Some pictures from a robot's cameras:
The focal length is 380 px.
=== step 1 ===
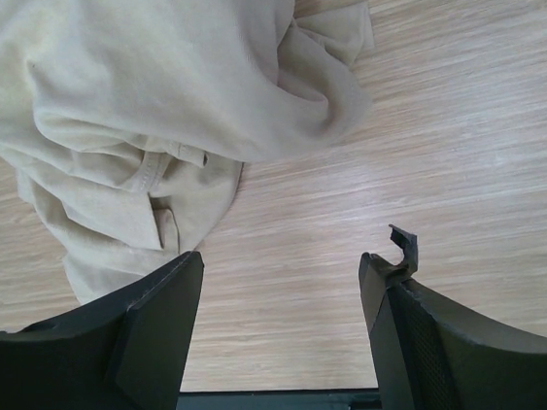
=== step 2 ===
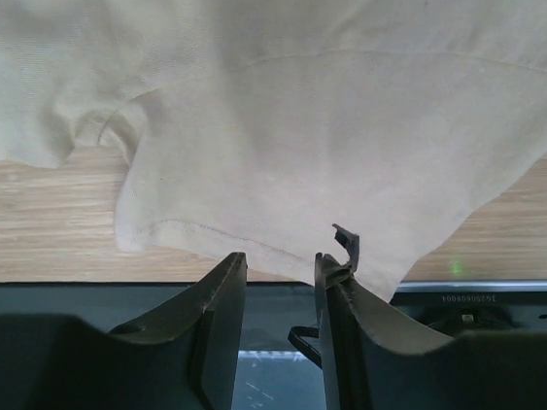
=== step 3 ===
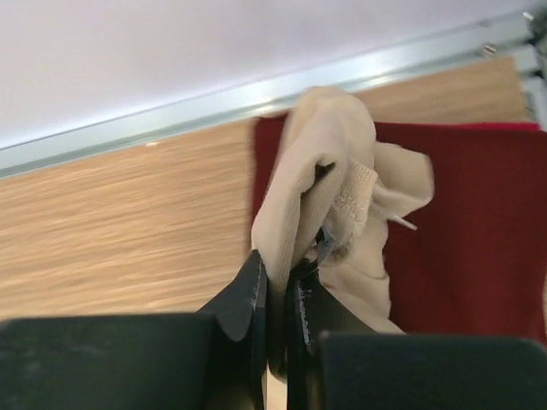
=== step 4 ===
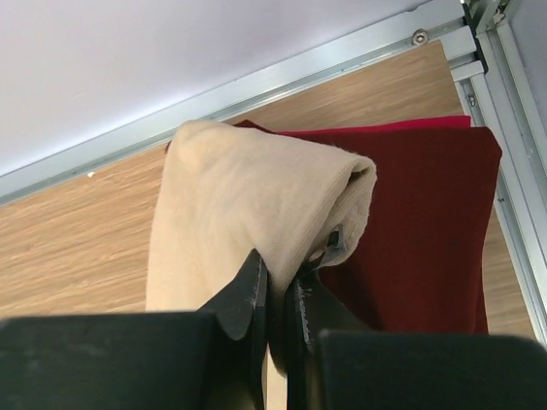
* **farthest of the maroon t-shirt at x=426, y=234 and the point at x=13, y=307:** the point at x=13, y=307
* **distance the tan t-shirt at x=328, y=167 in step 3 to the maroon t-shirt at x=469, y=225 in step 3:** 7.3 inches
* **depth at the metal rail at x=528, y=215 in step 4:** 11.0 inches
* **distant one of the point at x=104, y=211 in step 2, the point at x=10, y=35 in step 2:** the point at x=104, y=211 in step 2
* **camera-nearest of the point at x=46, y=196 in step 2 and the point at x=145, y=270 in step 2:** the point at x=46, y=196 in step 2
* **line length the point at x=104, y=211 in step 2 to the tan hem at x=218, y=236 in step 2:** 2.7 inches
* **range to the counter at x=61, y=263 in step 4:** 15.1 inches
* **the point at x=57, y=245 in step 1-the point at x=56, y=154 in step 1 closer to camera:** the point at x=56, y=154 in step 1
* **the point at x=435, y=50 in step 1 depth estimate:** 9.0 inches
